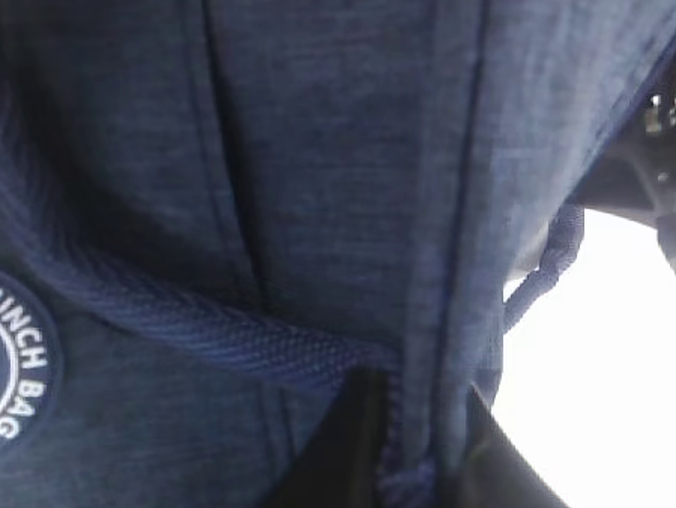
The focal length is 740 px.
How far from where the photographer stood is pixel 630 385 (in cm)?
39.4

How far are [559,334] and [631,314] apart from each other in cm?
4.3

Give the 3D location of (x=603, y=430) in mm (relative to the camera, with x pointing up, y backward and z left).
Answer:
(-96, -396, -144)

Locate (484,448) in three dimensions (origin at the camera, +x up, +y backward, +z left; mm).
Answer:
(-23, -87, -17)

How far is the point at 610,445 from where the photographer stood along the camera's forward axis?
0.400 metres

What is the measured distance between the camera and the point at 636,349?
15.33 inches

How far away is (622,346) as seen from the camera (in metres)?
0.387

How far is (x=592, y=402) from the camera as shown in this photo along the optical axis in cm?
39.0

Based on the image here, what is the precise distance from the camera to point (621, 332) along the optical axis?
1.263 ft

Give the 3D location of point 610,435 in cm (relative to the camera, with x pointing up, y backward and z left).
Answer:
(-9.9, -39.8, -14.9)

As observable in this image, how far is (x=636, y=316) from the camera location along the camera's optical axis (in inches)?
15.15

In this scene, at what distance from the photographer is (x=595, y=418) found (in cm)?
39.2

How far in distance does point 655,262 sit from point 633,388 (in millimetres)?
70

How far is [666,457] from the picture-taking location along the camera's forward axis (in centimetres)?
41.0
